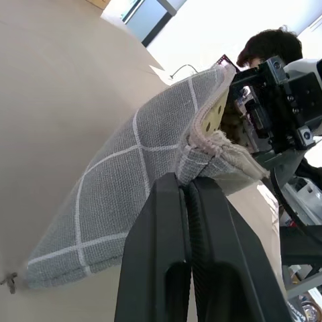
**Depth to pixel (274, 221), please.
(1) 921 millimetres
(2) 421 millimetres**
(2) 421 millimetres

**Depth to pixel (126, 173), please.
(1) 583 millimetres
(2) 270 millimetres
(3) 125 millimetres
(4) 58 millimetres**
(3) 125 millimetres

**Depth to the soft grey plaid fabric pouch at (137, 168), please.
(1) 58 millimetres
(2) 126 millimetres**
(2) 126 millimetres

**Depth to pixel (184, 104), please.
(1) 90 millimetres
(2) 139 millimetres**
(2) 139 millimetres

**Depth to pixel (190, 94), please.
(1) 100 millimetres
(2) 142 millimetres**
(2) 142 millimetres

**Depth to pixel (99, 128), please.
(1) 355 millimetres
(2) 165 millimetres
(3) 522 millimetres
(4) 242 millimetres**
(4) 242 millimetres

